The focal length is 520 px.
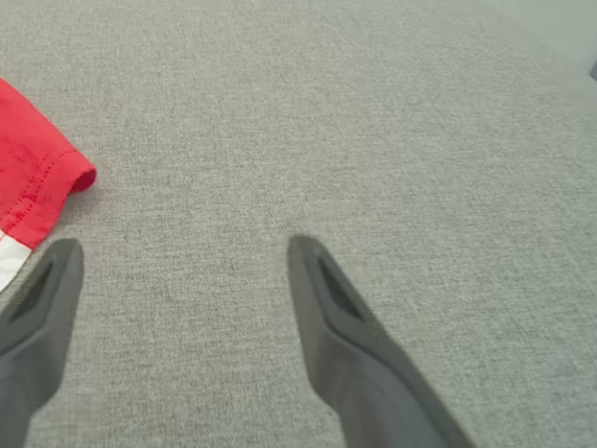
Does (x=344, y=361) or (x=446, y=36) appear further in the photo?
(x=446, y=36)

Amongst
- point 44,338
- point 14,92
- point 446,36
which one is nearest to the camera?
point 44,338

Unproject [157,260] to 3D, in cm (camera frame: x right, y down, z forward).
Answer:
(-5.3, 1.4, 19.2)

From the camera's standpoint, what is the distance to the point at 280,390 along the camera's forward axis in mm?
172

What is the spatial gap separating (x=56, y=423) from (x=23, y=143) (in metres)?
0.109

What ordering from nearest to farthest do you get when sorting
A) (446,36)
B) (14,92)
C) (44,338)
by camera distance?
(44,338)
(14,92)
(446,36)

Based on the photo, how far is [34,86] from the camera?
9.78 inches

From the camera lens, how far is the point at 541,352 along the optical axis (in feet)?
0.681

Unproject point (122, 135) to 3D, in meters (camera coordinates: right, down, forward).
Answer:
(-0.083, -0.043, 0.235)

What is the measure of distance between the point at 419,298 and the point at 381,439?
14.0cm

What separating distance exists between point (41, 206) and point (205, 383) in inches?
3.64

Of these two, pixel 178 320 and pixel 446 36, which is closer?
pixel 178 320

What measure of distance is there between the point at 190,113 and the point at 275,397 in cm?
14.9

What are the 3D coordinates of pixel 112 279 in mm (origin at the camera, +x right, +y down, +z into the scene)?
(-68, 21, 181)

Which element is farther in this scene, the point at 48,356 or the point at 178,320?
the point at 178,320

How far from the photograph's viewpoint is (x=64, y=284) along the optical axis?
8.8 cm

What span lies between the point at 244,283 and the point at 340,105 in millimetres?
132

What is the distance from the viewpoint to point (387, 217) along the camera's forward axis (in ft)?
0.770

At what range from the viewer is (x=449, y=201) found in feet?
0.825

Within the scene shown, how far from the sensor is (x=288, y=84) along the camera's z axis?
293mm

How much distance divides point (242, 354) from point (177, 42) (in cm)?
20.9

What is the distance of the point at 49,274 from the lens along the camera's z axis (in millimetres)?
89

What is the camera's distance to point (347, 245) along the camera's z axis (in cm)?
21.8
